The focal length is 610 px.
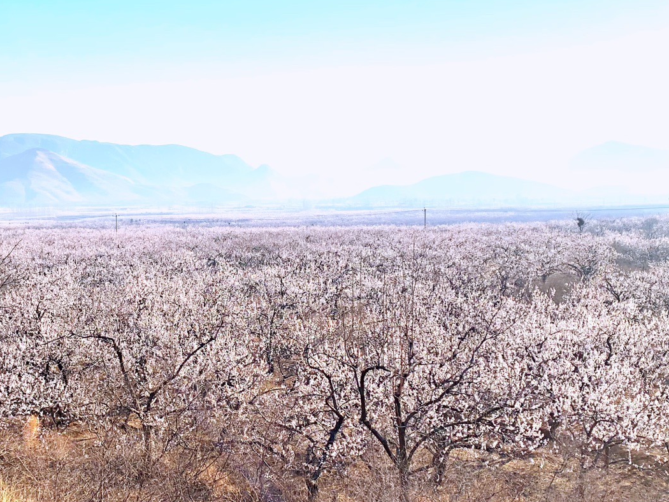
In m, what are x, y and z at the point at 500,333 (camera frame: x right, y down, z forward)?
(5.22, 2.73, 20.77)

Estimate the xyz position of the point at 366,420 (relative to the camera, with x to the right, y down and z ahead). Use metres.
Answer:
(0.68, 4.02, 14.52)

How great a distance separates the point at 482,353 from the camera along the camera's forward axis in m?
18.7

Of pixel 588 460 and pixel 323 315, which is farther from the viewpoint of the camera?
pixel 323 315

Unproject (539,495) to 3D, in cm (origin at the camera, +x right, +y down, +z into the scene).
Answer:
(431, 530, 1380)

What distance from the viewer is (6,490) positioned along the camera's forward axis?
8311 millimetres

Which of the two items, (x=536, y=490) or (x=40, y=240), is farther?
(x=40, y=240)

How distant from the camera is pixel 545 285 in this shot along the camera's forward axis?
4599 cm

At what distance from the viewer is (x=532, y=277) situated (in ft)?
136

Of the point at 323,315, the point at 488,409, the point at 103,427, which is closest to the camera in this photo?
the point at 103,427

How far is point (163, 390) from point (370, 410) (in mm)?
5368

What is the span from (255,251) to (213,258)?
364 inches

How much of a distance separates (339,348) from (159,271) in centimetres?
2017

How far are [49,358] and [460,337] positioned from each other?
1187 cm

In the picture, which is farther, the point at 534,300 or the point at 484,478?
the point at 534,300

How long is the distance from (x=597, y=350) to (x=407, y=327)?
8.21 meters

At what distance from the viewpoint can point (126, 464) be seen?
10361mm

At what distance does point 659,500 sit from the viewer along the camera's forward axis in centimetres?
1653

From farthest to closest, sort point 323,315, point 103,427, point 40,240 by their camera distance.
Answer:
1. point 40,240
2. point 323,315
3. point 103,427

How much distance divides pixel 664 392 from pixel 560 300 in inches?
729

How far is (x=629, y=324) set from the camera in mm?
22944

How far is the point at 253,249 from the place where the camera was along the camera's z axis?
60.9m

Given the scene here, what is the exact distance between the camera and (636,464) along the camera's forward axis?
64.7 feet
